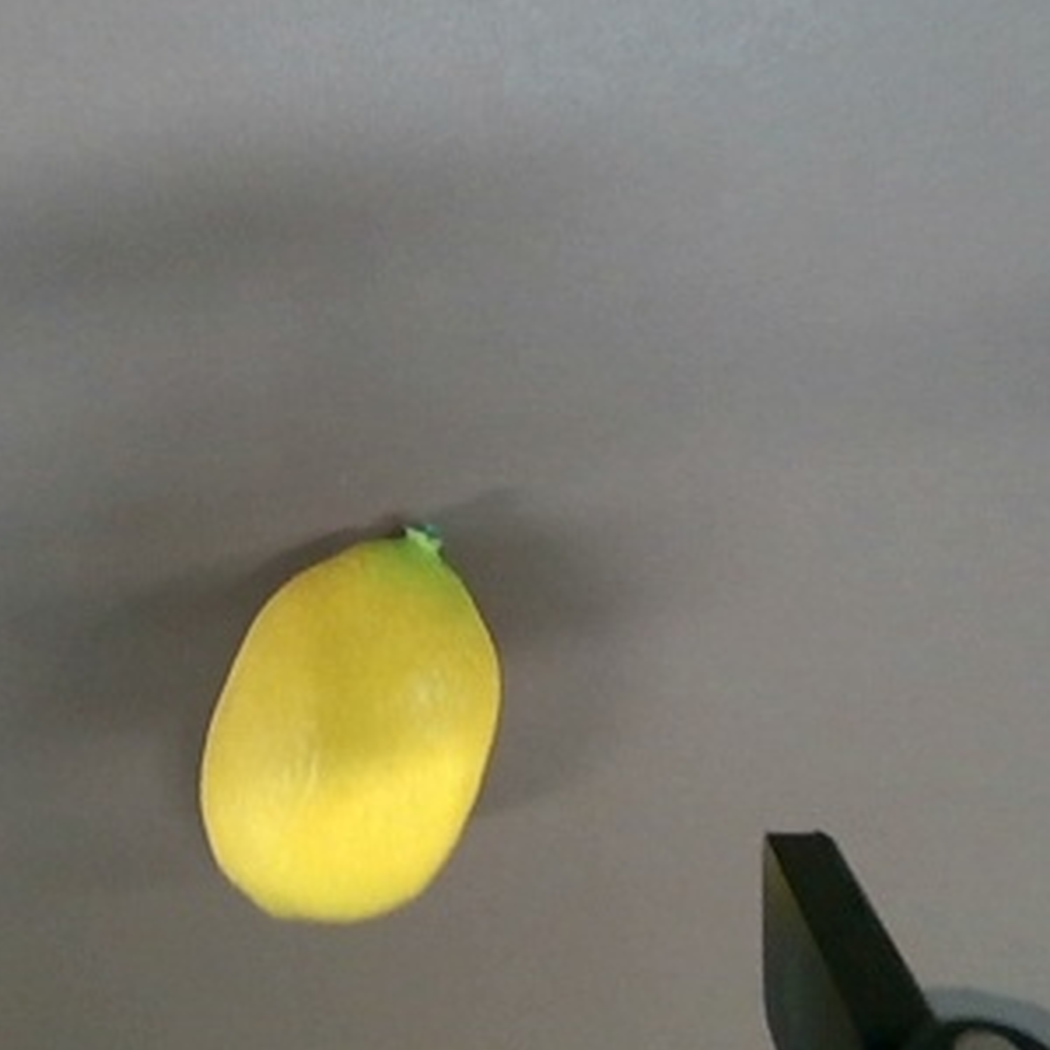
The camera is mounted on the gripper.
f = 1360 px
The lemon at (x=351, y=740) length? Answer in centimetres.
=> That's around 9.3 cm.
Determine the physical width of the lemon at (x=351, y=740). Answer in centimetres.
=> Around 6.0 cm across.
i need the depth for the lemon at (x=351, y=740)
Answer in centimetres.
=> 28.7 cm or so.
